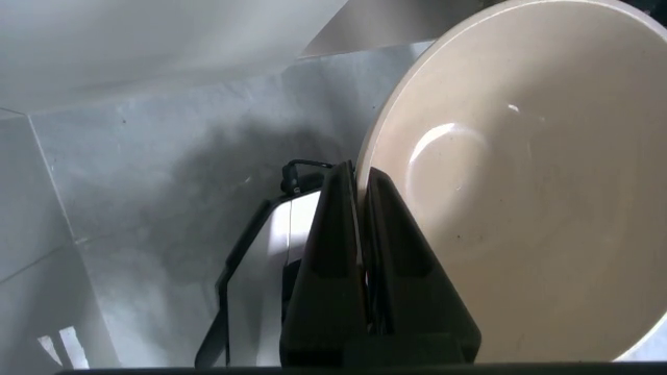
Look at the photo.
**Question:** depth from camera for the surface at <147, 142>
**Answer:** 63.0 centimetres

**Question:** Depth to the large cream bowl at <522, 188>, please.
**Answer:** 18.7 centimetres

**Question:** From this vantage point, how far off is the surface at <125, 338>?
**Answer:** 67.2 centimetres

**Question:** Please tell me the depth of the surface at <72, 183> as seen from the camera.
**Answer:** 59.8 centimetres

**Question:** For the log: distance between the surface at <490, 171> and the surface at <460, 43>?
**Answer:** 7.8 centimetres

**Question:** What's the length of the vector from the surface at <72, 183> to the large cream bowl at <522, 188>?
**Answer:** 70.3 centimetres

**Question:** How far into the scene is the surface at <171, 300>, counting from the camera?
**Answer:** 69.4 centimetres

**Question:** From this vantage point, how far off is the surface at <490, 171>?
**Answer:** 18.7 centimetres

